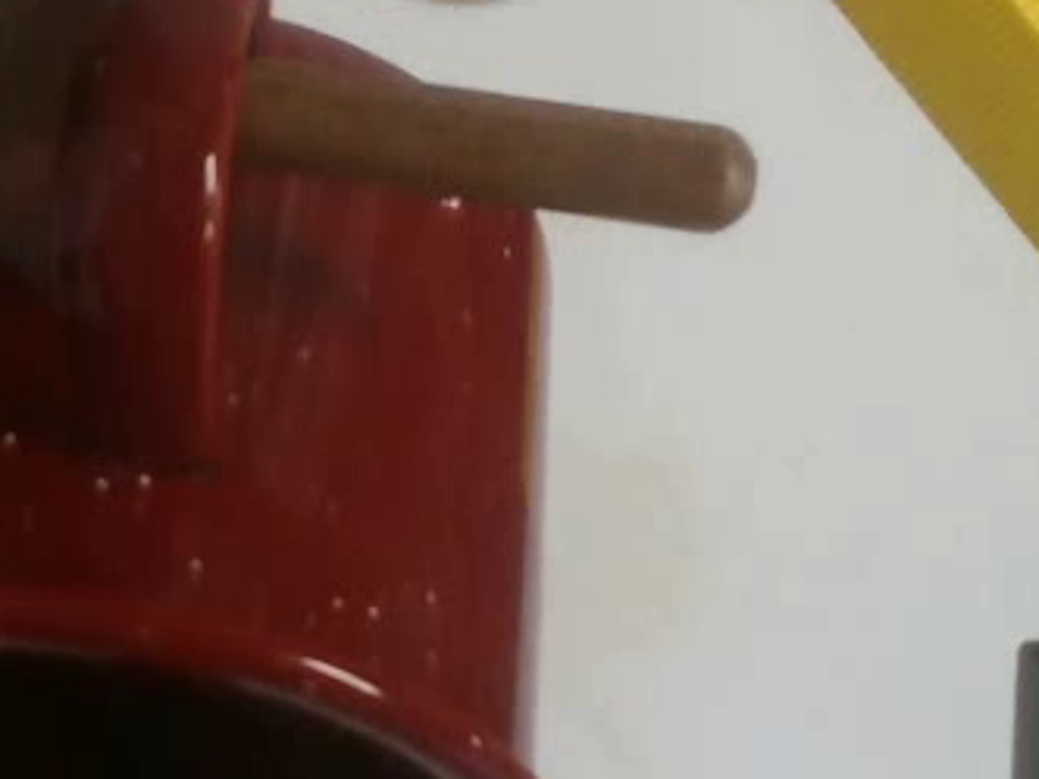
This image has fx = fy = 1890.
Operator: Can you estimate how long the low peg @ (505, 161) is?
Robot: That's around 4.2cm.
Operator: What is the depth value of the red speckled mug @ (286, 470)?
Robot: Somewhere near 17.3cm.
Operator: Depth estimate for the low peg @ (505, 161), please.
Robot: It's roughly 15.3cm from the lens.
